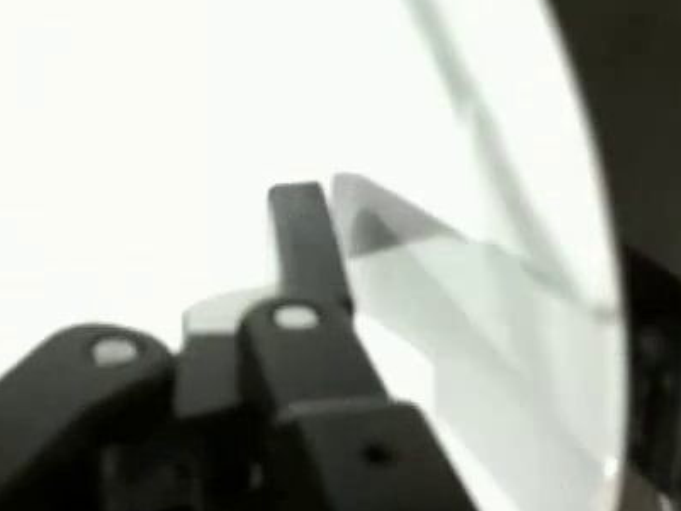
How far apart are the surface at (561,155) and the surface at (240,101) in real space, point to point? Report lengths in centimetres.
Best guess: 6.1 cm.
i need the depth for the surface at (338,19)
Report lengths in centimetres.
16.3 cm.
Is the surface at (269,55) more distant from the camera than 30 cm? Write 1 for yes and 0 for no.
0
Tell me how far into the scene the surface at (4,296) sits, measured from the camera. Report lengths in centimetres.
Approximately 24.6 cm.
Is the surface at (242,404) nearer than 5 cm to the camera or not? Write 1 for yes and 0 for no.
0
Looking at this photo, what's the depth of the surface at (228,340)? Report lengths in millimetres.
Its depth is about 134 mm.
